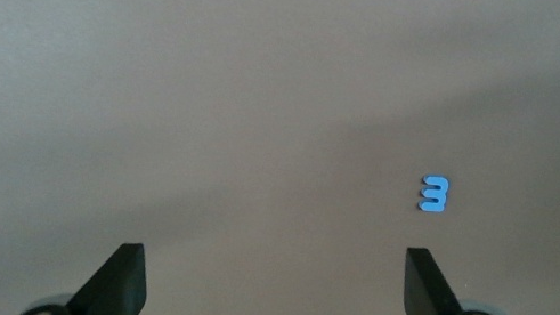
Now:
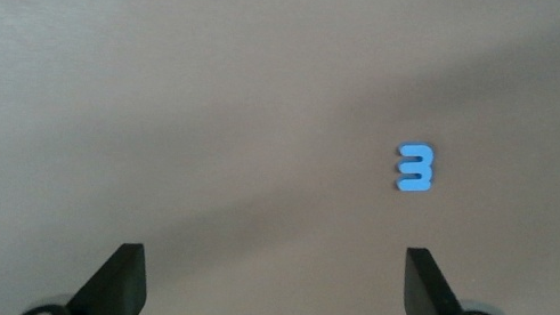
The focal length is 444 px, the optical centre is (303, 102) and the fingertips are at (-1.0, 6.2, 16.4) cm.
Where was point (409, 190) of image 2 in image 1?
[427, 210]
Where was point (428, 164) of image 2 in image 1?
[444, 191]
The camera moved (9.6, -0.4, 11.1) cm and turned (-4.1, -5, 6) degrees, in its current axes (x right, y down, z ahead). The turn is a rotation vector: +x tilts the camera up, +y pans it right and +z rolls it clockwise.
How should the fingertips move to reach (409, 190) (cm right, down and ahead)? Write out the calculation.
Match in image 1: (427, 210)
Lens distortion: small
Without the rotation = (427, 210) rotated by (4.1, 5, -6) degrees = (477, 164)
Shift in x = 477 - 409 = 68 px
Pixels from centre = 477 - 303 = 174 px
Depth = (focal length × move right - pixels from centre × move ahead) / shift = (444 × 9.6 - 174 × 11.1) / 68 = (4262.4 - 1931.4) / 68 = 2331 / 68 = 34.3 cm
Right of the camera = (x - centre x) × depth / focal length = (409 - 303) × 34.3 / 444 = 8.2 cm
Down from the camera = (y - centre y) × depth / focal length = (190 - 102) × 34.3 / 444 = 6.8 cm
Offset = (right, down, depth) - fingertips = (8.2, 6.8, 34.3) - (-1.0, 6.2, 16.4) = (9.2, 0.6, 17.9) cm
Between the fingers? no
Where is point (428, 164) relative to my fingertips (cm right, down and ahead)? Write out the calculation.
Match in image 1: (444, 191)
Lens distortion: small
Without the rotation = (444, 191) rotated by (4.1, 5, -6) degrees = (493, 143)
Shift in x = 493 - 428 = 65 px
Pixels from centre = 493 - 303 = 190 px
Depth = (focal length × move right - pixels from centre × move ahead) / shift = (444 × 9.6 - 190 × 11.1) / 65 = (4262.4 - 2109) / 65 = 2153.4 / 65 = 33.1 cm
Right of the camera = (x - centre x) × depth / focal length = (428 - 303) × 33.1 / 444 = 9.3 cm
Down from the camera = (y - centre y) × depth / focal length = (164 - 102) × 33.1 / 444 = 4.6 cm
Offset = (right, down, depth) - fingertips = (9.3, 4.6, 33.1) - (-1.0, 6.2, 16.4) = (10.3, -1.6, 16.7) cm
Between the fingers? no
